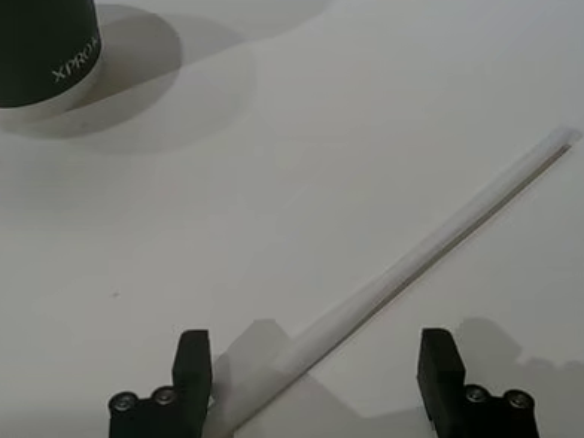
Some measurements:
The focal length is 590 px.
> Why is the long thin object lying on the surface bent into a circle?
It isn't bent into a circle; it is straight and lies diagonally.
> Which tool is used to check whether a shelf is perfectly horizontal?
A spirit level
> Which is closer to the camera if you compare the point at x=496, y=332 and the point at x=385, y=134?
point at x=496, y=332
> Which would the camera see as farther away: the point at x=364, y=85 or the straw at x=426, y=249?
point at x=364, y=85
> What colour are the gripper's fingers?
Black
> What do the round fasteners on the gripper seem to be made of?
They seem to be made of metal.
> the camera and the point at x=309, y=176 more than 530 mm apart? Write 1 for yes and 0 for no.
0
